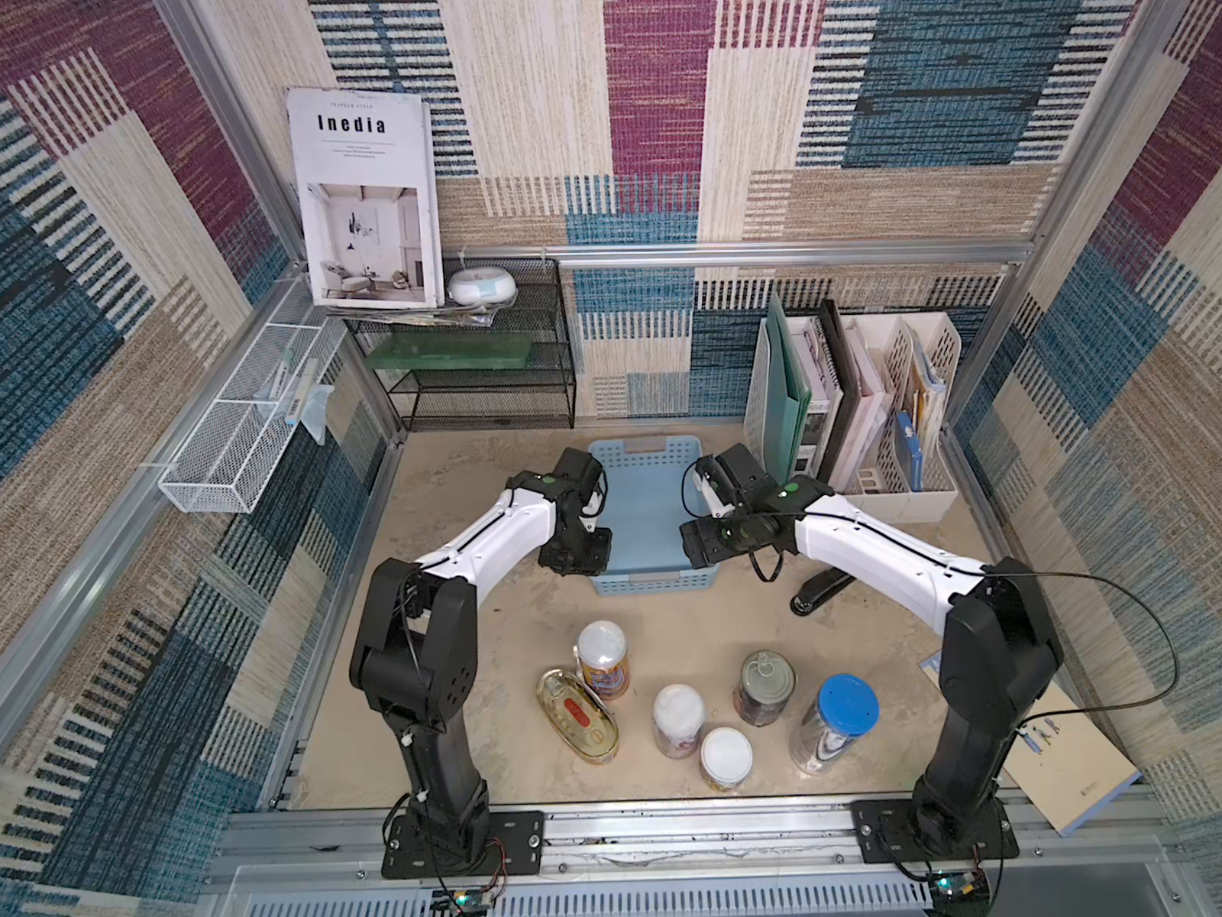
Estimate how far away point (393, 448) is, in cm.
125.5
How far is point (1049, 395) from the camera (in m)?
0.96
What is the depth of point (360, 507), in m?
1.14
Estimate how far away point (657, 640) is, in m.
0.95
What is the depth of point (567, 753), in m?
0.82
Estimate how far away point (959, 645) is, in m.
0.47
